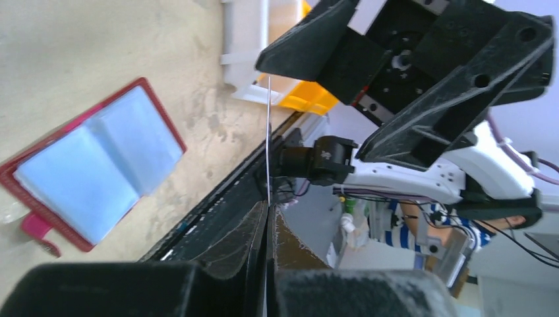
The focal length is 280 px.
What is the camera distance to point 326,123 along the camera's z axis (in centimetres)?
82.5

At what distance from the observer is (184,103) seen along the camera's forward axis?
36.8 centimetres

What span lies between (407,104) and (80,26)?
0.294 meters

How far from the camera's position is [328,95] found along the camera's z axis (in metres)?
0.685

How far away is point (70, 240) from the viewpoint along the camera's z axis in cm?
25.5

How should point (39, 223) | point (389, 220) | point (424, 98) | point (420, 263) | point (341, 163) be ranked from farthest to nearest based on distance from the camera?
1. point (420, 263)
2. point (389, 220)
3. point (341, 163)
4. point (39, 223)
5. point (424, 98)

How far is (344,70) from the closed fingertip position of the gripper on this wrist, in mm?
133

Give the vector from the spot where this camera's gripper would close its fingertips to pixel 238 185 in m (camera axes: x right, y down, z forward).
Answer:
(-0.067, 0.017, 0.328)

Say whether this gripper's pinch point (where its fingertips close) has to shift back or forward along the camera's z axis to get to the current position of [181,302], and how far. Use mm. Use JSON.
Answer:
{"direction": "back", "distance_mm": 115}

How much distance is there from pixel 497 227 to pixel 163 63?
705mm

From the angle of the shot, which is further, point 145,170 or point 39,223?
point 145,170

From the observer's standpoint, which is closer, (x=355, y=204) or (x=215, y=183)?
(x=215, y=183)

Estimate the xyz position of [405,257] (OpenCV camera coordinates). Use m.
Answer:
(1.218, 0.966, 2.832)

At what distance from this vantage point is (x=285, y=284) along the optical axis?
0.033 m

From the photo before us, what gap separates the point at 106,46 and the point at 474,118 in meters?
0.323

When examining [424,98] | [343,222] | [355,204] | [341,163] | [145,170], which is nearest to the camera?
[424,98]

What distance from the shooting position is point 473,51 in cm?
17.8

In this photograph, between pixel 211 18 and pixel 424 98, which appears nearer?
pixel 424 98

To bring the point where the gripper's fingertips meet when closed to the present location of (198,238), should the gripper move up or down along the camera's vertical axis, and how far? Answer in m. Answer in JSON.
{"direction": "down", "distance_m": 0.083}

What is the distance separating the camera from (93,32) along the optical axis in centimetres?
26.7

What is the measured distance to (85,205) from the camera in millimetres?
258

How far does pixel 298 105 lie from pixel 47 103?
419 mm

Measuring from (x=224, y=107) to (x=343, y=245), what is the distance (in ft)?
2.465

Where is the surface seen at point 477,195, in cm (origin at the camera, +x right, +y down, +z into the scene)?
(31.5, 5.5, 45.7)

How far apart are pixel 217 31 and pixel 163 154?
0.208 metres

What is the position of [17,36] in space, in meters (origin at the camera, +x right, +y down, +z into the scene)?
(-0.207, -0.096, 0.218)

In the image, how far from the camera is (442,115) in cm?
18.0
